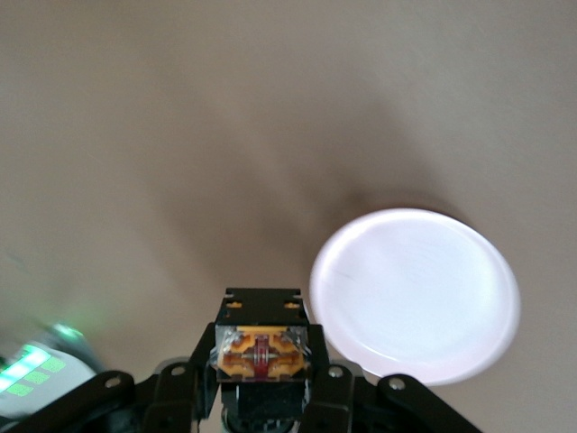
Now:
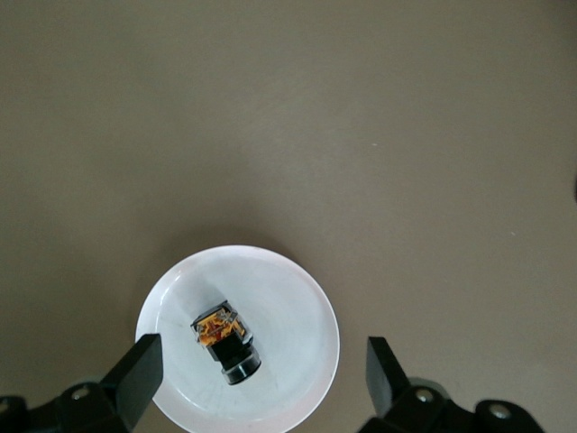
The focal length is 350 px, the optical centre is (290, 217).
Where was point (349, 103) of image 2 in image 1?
[560, 43]
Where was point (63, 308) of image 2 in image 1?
[251, 255]
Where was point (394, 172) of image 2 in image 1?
out of view
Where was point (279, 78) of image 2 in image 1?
[468, 21]
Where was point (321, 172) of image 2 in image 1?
[510, 131]
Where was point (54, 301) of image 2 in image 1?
[244, 250]
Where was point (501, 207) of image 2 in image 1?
out of view
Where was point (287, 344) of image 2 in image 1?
[453, 304]
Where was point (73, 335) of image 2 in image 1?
[260, 277]
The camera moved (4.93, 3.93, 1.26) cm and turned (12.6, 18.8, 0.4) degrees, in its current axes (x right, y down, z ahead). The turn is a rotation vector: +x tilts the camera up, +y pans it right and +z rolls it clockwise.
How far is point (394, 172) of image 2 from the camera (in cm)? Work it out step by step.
In image 1: out of view, so can't triangulate
Depth ~ 32.6 cm
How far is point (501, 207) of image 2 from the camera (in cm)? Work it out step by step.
In image 1: out of view, so can't triangulate
Depth ~ 33.1 cm
